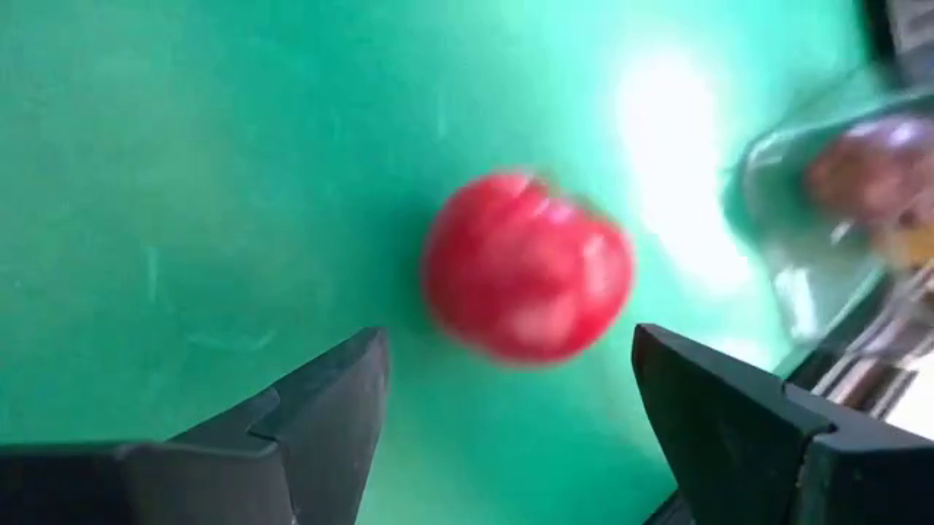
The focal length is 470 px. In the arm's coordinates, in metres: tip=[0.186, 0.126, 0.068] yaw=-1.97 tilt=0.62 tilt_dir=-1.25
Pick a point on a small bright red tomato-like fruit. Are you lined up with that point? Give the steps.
Small bright red tomato-like fruit: at (527, 263)
Going straight down, the gripper lands at: (449, 324)
Error right in the picture ≈ 0.017 m
Error up in the picture ≈ 0.019 m
Picture right, in the arm's axes = (cos(yaw), sin(yaw)) = (cos(-1.97), sin(-1.97)) = (-0.389, -0.921)
Picture up, in the arm's axes = (-sin(yaw), cos(yaw)) = (0.921, -0.389)
Move = error right × picture right + error up × picture up = 0.017 × (-0.389, -0.921) + 0.019 × (0.921, -0.389) = (0.011, -0.023) m
New position = tip + move = (0.186, 0.126) + (0.011, -0.023) = (0.197, 0.103) m
Length of the move = √(0.011² + (-0.023)²) = 0.025 m
Lined up (within 0.02 m)? 0.025 ≥ 0.02, so no
